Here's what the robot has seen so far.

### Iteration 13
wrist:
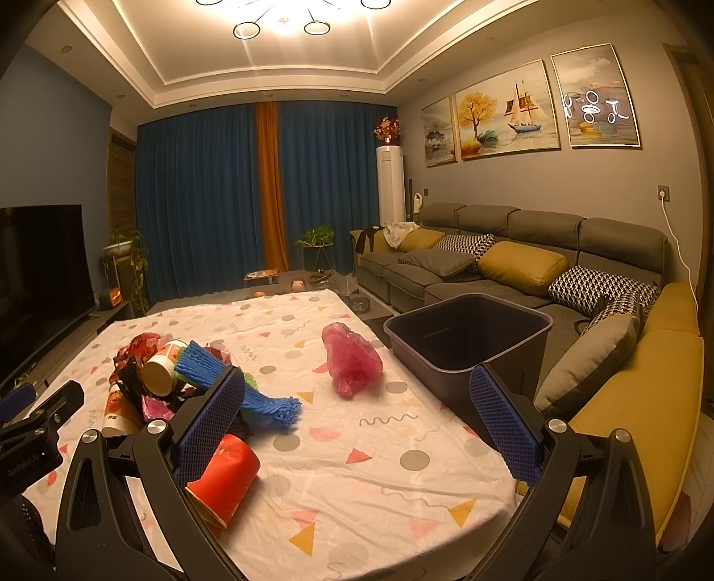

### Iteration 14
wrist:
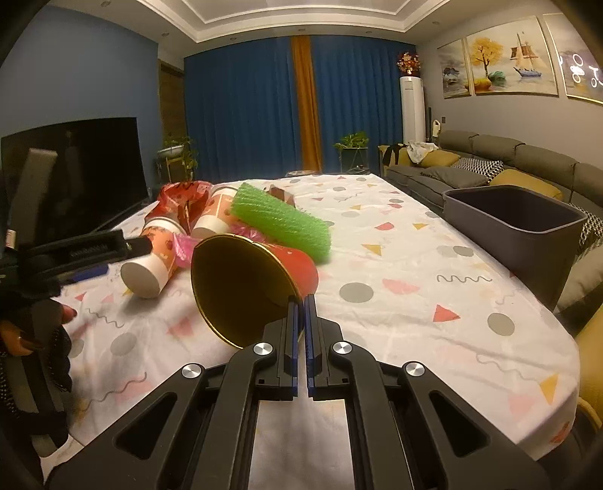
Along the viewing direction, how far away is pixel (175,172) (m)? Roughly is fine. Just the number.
2.2
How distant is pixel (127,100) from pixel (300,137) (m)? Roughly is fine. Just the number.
2.3
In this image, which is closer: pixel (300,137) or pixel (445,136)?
pixel (445,136)
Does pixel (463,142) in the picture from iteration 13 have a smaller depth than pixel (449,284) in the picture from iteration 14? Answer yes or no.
no
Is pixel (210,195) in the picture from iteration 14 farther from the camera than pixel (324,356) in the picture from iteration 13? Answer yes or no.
no
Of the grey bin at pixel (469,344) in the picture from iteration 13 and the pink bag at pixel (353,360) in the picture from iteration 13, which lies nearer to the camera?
pink bag
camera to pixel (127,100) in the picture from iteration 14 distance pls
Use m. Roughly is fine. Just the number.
1.5
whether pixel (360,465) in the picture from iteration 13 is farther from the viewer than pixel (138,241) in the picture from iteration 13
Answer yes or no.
no
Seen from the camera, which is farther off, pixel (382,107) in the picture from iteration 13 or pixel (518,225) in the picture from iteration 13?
pixel (382,107) in the picture from iteration 13
